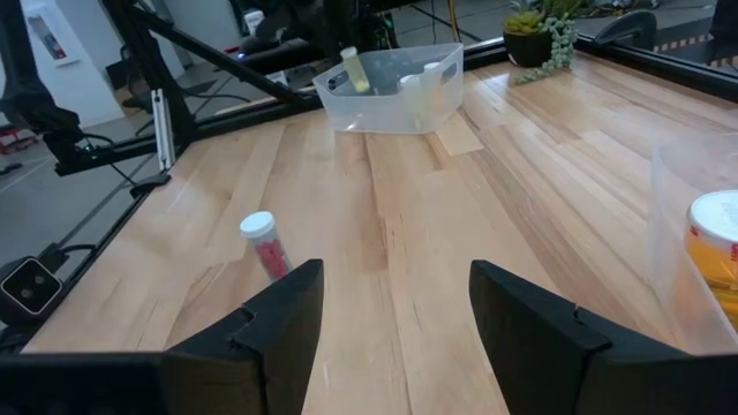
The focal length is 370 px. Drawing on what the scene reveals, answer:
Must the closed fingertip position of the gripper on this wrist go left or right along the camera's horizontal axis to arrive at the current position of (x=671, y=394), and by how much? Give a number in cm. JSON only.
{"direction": "right", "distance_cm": 2.7}

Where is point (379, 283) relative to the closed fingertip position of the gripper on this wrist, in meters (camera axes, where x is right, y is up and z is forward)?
(0.000, -0.039, 0.182)

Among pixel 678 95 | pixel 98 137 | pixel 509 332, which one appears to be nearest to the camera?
pixel 509 332

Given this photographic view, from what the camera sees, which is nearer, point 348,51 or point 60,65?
point 348,51

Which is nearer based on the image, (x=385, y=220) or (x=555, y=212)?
(x=555, y=212)

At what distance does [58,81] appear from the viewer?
4.734 m

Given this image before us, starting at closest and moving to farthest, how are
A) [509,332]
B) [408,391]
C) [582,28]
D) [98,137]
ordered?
[509,332], [408,391], [582,28], [98,137]

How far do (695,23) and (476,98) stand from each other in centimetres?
360.9

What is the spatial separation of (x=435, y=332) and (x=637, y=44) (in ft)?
1.983

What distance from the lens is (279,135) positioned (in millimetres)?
631

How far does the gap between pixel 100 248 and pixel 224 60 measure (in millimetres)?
375

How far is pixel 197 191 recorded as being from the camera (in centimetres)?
52.0

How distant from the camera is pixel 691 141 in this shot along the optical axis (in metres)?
0.330

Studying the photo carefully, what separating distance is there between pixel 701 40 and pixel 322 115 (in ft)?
10.863

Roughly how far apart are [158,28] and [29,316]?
48.4 cm

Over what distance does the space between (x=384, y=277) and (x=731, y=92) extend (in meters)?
0.421

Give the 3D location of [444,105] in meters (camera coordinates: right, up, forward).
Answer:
(0.106, 0.142, 0.506)

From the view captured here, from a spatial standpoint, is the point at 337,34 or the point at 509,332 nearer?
the point at 509,332

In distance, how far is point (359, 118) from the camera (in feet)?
1.768

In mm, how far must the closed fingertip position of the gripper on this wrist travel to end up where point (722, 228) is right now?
164

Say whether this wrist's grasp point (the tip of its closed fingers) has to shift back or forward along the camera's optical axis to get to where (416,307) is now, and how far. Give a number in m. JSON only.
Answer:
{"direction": "forward", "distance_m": 0.155}

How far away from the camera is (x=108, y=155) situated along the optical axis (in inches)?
28.83

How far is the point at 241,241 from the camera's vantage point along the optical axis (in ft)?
1.276

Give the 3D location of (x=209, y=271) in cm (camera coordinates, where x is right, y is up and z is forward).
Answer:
(-15.1, -5.9, 35.8)

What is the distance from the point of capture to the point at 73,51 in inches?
182.42

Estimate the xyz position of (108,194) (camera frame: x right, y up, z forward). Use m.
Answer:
(-2.058, 0.124, 2.957)

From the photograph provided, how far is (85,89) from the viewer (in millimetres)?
4853
